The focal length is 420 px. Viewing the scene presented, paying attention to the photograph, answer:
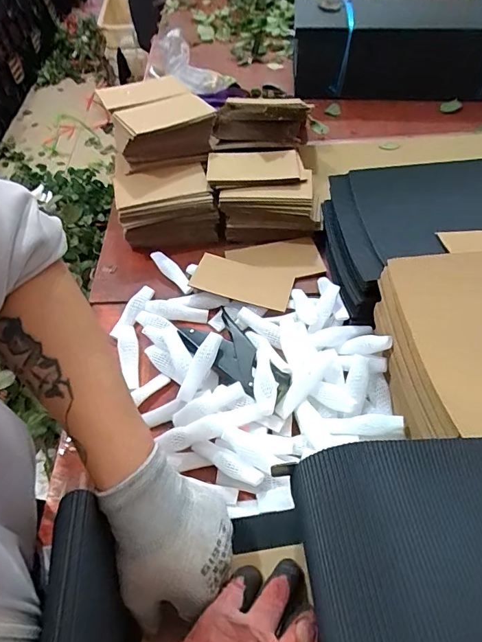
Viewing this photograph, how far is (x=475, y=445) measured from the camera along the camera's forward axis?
291 mm

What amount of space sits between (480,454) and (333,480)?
0.341 ft

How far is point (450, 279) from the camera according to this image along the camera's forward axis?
479 mm

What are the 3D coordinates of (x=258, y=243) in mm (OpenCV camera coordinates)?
(29, -127, 687)

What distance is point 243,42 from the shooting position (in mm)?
1203

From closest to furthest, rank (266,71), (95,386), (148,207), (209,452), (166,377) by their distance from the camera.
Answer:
(95,386)
(209,452)
(166,377)
(148,207)
(266,71)

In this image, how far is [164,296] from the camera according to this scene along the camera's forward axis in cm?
62.0

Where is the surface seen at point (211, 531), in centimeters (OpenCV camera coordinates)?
(-2.2, 15.9, 32.3)

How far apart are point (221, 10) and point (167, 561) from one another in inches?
64.66

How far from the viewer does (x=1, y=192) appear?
296mm

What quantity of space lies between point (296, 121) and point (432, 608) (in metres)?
0.664

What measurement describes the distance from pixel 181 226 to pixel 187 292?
0.416 feet

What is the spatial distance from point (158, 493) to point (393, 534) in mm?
160

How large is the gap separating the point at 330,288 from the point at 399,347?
14.6cm

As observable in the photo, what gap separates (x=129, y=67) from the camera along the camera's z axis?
7.820ft

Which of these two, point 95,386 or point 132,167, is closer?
point 95,386

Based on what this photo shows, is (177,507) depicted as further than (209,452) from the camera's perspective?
No

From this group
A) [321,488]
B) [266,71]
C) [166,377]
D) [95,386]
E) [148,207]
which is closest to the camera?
[321,488]

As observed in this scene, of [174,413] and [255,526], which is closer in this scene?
[255,526]

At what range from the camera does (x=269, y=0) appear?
142.0 centimetres

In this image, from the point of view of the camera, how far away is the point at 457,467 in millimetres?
280

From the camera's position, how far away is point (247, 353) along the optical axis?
20.93 inches

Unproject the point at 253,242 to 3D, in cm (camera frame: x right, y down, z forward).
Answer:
(2.1, -13.0, 68.7)
